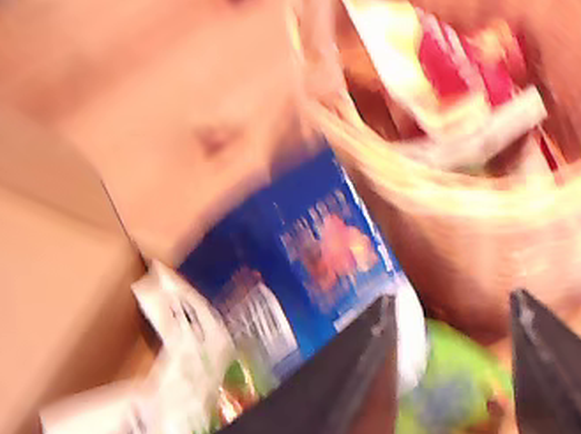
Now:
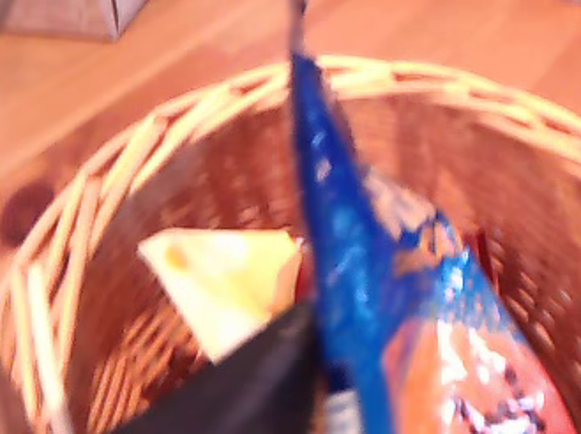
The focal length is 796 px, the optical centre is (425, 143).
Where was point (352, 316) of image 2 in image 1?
moved
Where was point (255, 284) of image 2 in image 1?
[395, 22]
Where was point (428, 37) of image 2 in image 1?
out of view
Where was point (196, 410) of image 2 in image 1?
on the gripper
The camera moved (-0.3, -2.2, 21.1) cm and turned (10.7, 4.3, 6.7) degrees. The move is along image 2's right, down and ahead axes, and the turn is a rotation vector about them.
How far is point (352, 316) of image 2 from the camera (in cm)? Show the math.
In image 1: it moved, so can't triangulate
Estimated depth ~ 10.6 cm
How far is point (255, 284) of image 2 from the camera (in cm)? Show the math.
In image 1: (395, 22)
Lens distortion: small
With the camera's turn undone = (395, 22) rotated by (-10.7, -4.3, -6.7) degrees = (330, 179)
Parallax in y = 179 - 284 = -105 px
Pixels from centre = 179 - 143 = 36 px
Depth = (focal length * move down - pixels from centre * move ahead) / parallax = (796 * (-2.2) - 36 * 21.1) / (-105) = (-1751.2 - 759.6) / (-105) = -2510.8 / (-105) = 23.9 cm
